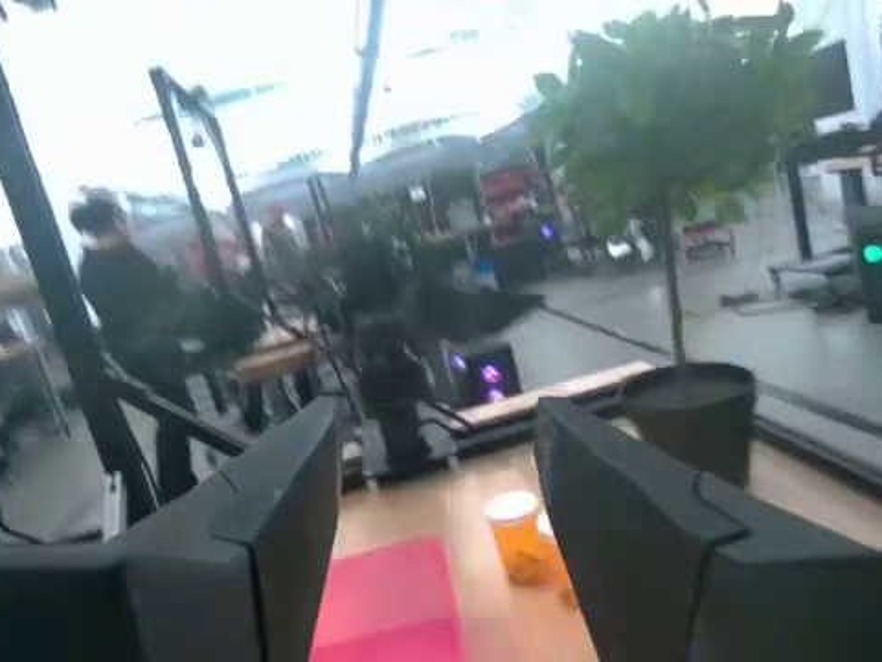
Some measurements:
<question>how far left-right is the white cap near (511, 506) relative to the hand
Say it as you would aloud.</question>
<answer>right: ninety-one millimetres</answer>
<question>wrist view, how much up or down to line the jaws with the white cap near (511, 506)? Say it as you would aloud.</question>
<answer>down: two hundred fifty-nine millimetres</answer>
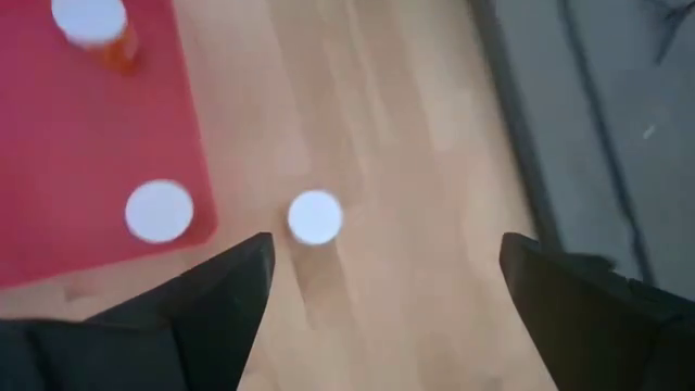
<question>how far left-right is the bottle near (92, 23) relative to the hand
Say it as you would aloud.</question>
<answer>left: one hundred ninety-six millimetres</answer>
<question>wrist view, how much up or down to line the jaws with the bottle near (92, 23)? Say it as you would aloud.</question>
<answer>up: eighty-three millimetres</answer>
